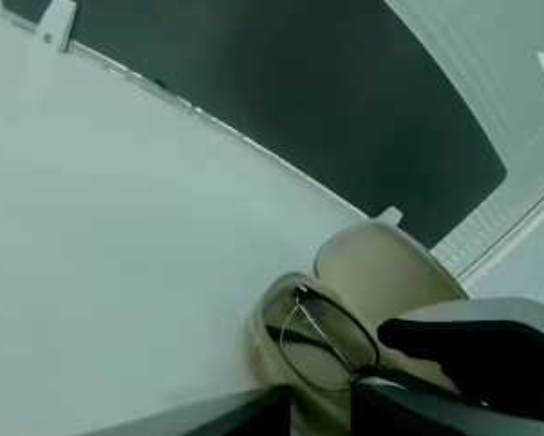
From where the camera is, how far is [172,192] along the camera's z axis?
21.1cm

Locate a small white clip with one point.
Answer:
(58,24)

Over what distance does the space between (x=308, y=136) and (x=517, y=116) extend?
0.401m

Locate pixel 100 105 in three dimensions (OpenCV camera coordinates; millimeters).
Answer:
(-161, -106, 238)

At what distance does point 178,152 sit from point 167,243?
0.117m

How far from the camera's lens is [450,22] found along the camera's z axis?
11.75 inches

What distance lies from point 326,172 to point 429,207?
8.05 inches

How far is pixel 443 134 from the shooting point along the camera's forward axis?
1.166 ft

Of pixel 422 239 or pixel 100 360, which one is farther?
pixel 422 239

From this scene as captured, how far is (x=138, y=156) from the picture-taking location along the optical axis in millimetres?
218

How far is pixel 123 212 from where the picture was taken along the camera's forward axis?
0.168 metres

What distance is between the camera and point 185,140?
0.282 m

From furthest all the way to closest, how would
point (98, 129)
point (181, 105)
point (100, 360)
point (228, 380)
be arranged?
1. point (181, 105)
2. point (98, 129)
3. point (228, 380)
4. point (100, 360)

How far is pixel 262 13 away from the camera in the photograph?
0.902 ft

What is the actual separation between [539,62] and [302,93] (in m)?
0.433

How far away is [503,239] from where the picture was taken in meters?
0.529

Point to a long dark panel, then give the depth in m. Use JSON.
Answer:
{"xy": [252, 31], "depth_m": 0.286}

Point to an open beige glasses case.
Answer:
[367,272]

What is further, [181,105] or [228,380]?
[181,105]

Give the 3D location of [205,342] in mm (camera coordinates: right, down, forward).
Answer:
(-36, 63, 132)
